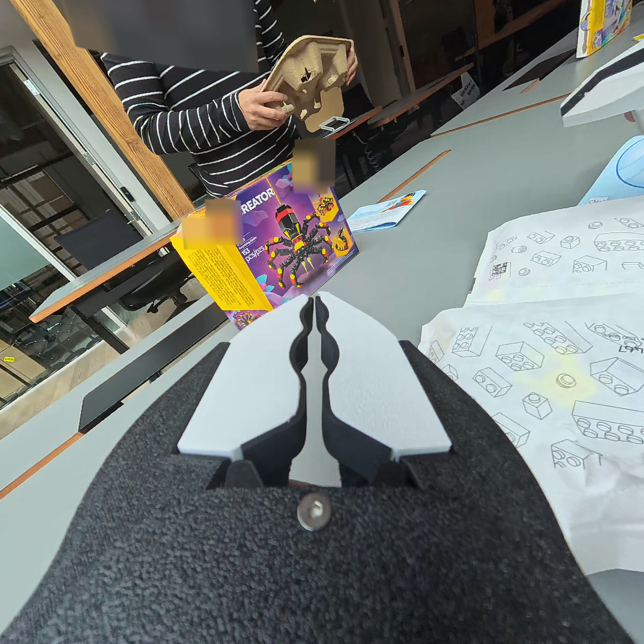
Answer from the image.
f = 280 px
Operator: Along the optical axis, what's the offset from the spot at pixel (420, 344) to the spot at pixel (376, 297)? No need to be exact. Don't use digits.
Robot: ninety millimetres
Operator: Out of the spot at pixel (612, 432) and the moulded pulp tray @ (314, 78), which one is the farther away?
Robot: the moulded pulp tray @ (314, 78)
Operator: depth check: the spot at pixel (558, 70) vs the spot at pixel (44, 478), which is farther
Robot: the spot at pixel (558, 70)
Operator: Assess if the spot at pixel (125, 97) is at a larger distance from the camera than the spot at pixel (28, 321).
Robot: no
Operator: How distant is the moulded pulp tray @ (314, 78) from the spot at pixel (376, 297)? No need to be exact. Don't use digits.
Robot: six hundred two millimetres
Operator: How far off is the spot at pixel (125, 97) from the spot at pixel (420, 344)? No need to be exact. Don't use digits.
Robot: nine hundred seven millimetres
